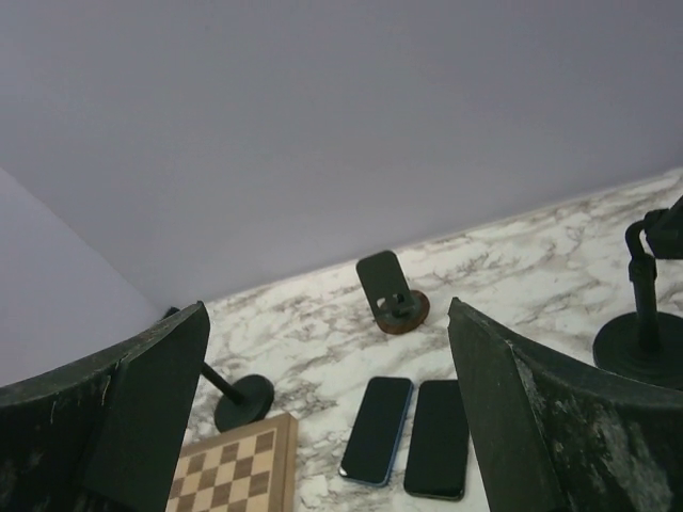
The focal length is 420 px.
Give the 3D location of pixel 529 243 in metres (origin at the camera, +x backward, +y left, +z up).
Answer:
(-0.682, -0.303, 0.024)

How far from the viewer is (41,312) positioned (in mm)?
849

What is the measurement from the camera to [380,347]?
2.189 ft

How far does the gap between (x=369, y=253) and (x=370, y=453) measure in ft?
1.418

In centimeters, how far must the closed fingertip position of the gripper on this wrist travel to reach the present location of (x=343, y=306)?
64.3

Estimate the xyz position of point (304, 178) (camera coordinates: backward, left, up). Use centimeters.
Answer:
(-78.2, 7.4, 14.8)

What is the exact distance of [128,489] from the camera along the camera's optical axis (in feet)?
0.308

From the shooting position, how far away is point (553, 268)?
2.042 feet

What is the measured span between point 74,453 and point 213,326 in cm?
90.9

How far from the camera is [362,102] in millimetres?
672

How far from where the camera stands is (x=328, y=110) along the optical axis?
68.9 centimetres

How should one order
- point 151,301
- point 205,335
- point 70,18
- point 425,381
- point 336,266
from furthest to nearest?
point 151,301 > point 336,266 > point 70,18 > point 425,381 > point 205,335

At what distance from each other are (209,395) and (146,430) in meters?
0.732

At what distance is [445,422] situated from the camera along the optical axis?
51.6 centimetres

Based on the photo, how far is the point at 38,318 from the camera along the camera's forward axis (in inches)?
33.14

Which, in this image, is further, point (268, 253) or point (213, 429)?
point (268, 253)

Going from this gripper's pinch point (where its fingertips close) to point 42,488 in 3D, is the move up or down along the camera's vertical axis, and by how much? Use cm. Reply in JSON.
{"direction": "down", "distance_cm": 1.8}

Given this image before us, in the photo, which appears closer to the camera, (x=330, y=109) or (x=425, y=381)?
(x=425, y=381)

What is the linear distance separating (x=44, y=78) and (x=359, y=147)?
568 mm

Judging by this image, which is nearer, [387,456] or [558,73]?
[387,456]

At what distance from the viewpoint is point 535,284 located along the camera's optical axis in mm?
617

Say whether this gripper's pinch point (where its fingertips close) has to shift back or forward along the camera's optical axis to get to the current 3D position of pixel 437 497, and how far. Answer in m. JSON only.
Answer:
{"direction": "forward", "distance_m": 0.311}

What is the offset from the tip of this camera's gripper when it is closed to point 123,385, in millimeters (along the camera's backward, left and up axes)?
(57, 43, -9)

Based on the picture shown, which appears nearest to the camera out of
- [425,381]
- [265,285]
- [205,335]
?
[205,335]

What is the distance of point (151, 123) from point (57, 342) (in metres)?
0.498

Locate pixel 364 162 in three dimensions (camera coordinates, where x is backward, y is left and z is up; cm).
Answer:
(-74.1, -3.5, 16.9)
